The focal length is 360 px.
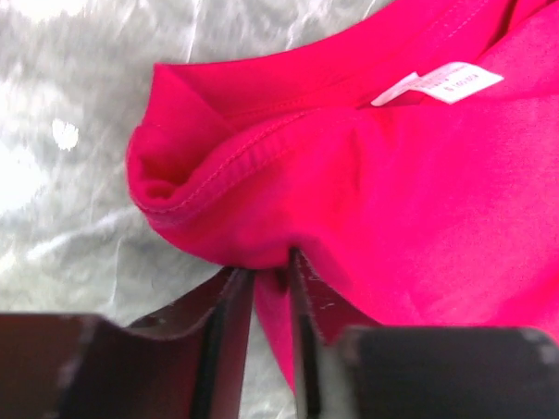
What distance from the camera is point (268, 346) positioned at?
176 millimetres

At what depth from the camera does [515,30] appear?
0.489 feet

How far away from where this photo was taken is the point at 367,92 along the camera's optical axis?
0.457 feet

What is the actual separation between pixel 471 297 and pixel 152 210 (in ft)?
0.623

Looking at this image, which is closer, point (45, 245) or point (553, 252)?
point (45, 245)

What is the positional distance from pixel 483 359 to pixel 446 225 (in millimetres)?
167

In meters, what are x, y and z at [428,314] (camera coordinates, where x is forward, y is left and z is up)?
(0.206, -0.086, -0.060)

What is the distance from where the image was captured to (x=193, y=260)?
144 millimetres

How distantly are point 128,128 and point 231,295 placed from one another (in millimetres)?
66

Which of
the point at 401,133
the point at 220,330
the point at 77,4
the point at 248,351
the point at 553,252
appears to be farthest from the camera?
the point at 553,252

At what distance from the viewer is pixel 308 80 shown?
13.0cm

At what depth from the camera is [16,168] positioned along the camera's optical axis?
110 millimetres

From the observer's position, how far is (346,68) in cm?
13.3

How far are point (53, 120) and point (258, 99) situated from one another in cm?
6.4

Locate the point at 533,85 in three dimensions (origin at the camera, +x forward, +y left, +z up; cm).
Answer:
(16.9, -12.1, 5.9)

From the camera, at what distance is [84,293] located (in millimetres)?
132

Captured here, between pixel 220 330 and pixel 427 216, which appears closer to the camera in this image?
pixel 220 330

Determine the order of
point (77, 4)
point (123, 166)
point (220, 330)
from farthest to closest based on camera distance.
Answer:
1. point (123, 166)
2. point (77, 4)
3. point (220, 330)

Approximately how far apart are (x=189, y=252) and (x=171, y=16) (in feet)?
0.251

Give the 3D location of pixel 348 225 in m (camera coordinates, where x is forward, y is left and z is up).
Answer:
(0.156, -0.030, -0.007)

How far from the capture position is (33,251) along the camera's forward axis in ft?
0.394

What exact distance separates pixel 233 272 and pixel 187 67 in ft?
0.221

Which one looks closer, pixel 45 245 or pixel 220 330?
pixel 220 330
